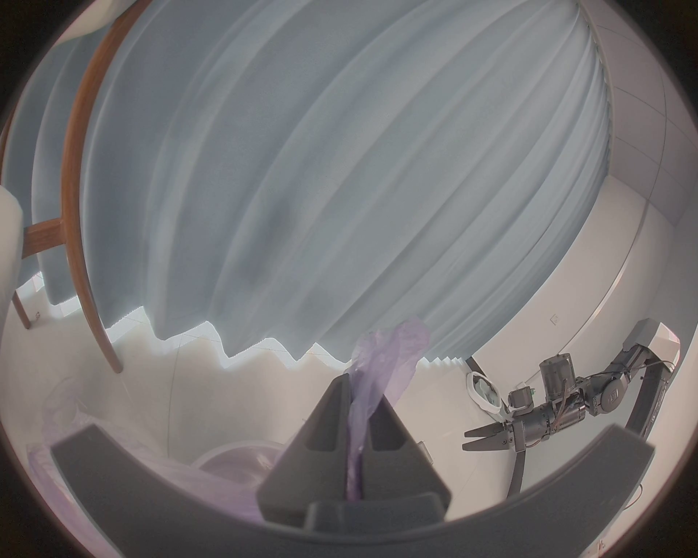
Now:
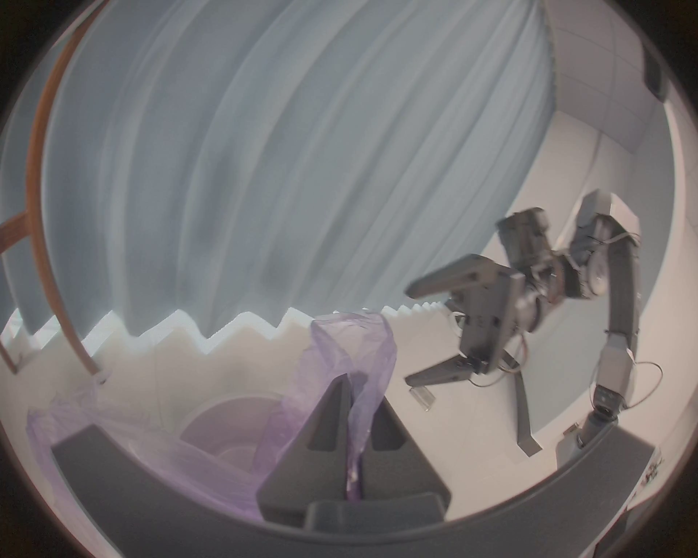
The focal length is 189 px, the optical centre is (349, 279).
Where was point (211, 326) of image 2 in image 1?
[237, 348]
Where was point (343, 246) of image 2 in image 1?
[380, 299]
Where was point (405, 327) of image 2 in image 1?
[421, 380]
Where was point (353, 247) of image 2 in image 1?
[390, 302]
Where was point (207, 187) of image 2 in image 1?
[261, 224]
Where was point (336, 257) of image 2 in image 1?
[371, 307]
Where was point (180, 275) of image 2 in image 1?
[217, 294]
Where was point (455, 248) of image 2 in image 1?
[490, 310]
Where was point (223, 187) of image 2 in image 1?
[278, 233]
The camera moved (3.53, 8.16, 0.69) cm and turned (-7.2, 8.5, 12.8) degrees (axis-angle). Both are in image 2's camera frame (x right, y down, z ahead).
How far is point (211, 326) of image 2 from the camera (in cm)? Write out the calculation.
Same point in image 1: (237, 348)
Lens distortion: too large to triangulate
Estimated depth ≈ 42.7 cm
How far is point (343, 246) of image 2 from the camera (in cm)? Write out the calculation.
Same point in image 1: (380, 299)
Lens distortion: small
With the camera's turn undone = (380, 299) rotated by (7.2, -8.5, -12.8) degrees = (353, 271)
Parallax in y = 271 - 246 = 25 px
Pixels from centre = 271 - 279 = -8 px
Depth = (focal length · move down - pixels from centre · move ahead) / parallax = (189 · 8.16 - (-8) · 0.69) / 25 = (1542.24 - (-5.52)) / 25 = 1547.76 / 25 = 61.9 cm
